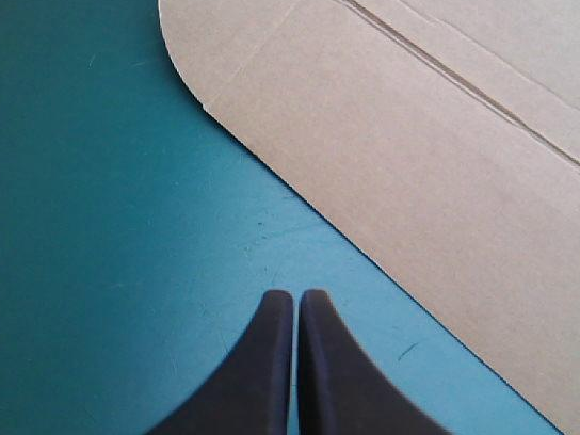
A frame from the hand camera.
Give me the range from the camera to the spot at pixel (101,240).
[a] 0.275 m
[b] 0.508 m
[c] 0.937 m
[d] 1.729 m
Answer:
[a]
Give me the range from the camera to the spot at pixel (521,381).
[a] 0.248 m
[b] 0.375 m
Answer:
[a]
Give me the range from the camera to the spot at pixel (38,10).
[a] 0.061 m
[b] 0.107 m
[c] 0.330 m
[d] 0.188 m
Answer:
[c]
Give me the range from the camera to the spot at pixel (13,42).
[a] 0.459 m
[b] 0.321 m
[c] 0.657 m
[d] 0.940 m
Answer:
[b]
